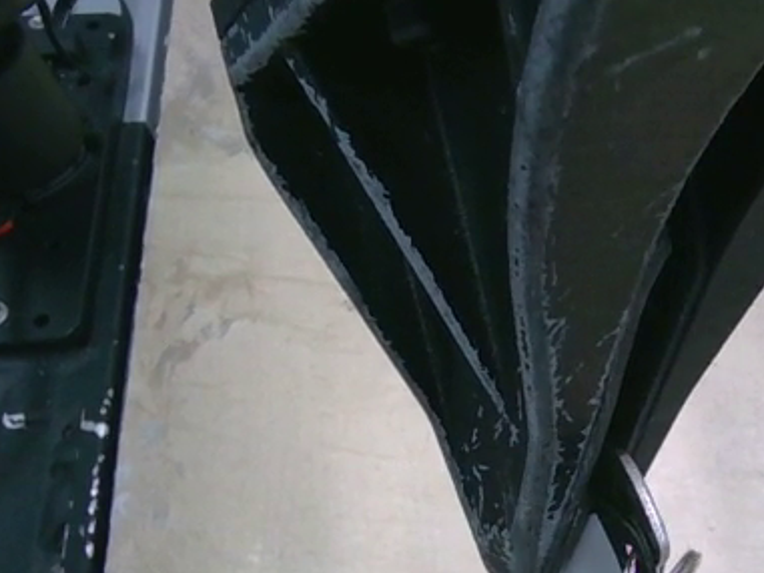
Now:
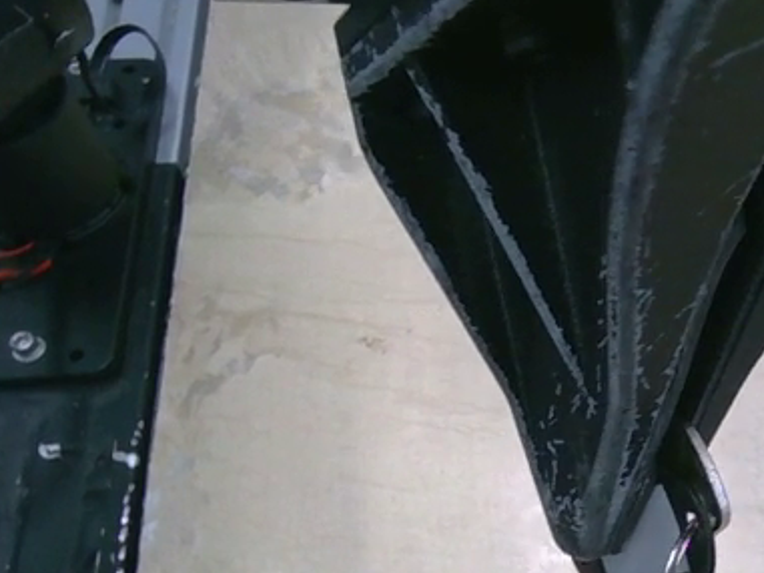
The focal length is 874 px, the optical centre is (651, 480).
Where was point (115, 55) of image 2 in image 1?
[78, 8]
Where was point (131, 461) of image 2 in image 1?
[100, 431]
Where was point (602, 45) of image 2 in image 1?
moved
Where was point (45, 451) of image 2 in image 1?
[9, 421]
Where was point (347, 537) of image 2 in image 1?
[329, 508]
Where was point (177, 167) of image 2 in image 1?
[146, 126]
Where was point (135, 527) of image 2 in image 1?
[105, 500]
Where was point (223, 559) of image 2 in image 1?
[199, 532]
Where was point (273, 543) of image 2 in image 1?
[251, 515]
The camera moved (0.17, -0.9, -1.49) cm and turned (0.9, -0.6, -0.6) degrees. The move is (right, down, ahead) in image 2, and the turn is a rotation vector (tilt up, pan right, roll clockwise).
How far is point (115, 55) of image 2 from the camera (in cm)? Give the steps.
In image 1: (78, 8)
Lens distortion: too large to triangulate
Depth ≈ 46.4 cm
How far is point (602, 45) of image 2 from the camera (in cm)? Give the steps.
In image 1: it moved, so can't triangulate
Depth ≈ 9.6 cm
